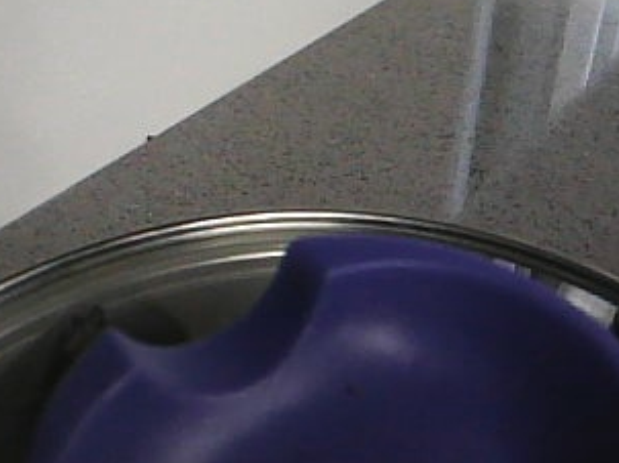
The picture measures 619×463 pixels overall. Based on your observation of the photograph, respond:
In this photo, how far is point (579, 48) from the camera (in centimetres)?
58.4

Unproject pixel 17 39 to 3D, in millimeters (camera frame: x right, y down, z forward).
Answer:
(-110, -73, 384)

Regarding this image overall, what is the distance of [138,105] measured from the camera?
0.46m

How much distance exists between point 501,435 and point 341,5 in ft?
1.66

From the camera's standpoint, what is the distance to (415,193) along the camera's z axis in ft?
1.52

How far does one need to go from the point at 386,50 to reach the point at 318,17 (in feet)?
0.14

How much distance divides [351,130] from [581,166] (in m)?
0.11

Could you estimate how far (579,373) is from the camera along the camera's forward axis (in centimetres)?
9.4

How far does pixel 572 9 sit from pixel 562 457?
1.886ft

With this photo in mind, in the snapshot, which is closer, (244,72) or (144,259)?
(144,259)

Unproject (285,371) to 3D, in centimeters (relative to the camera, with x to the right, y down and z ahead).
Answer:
(-0.2, 1.3, 9.6)

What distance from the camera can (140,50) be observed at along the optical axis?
0.45 m

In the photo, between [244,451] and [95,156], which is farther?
[95,156]

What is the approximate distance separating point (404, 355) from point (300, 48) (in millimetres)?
474

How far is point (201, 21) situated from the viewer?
47.4 cm

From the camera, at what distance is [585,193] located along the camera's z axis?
47.2 cm

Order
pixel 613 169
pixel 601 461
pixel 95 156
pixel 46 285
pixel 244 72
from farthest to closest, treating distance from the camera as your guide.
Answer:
pixel 244 72 → pixel 613 169 → pixel 95 156 → pixel 46 285 → pixel 601 461

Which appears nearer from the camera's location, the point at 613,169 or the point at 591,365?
the point at 591,365

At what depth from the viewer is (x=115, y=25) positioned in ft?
1.40

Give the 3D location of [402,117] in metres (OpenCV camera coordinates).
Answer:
(0.047, -0.058, 0.511)

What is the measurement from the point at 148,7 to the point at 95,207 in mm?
90

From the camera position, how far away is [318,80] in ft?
1.75

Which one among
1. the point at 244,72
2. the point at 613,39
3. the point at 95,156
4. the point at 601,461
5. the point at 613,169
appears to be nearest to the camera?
the point at 601,461
